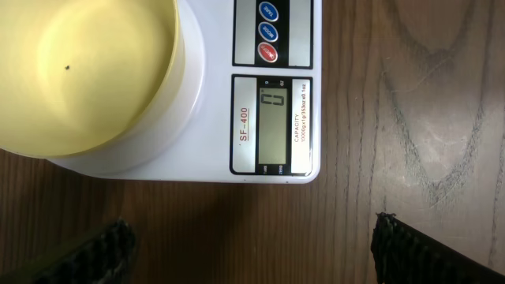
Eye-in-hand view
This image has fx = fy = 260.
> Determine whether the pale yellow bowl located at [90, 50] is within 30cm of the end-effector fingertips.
Yes.
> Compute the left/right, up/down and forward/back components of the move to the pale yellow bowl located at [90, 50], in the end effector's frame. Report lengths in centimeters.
left: 10.3, then up: 5.4, then forward: 9.8
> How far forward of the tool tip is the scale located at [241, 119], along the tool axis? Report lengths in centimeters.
9.3
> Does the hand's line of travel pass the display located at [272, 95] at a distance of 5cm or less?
Yes.
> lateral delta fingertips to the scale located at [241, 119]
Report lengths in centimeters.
left: 0.8
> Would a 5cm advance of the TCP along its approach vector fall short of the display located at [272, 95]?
Yes.
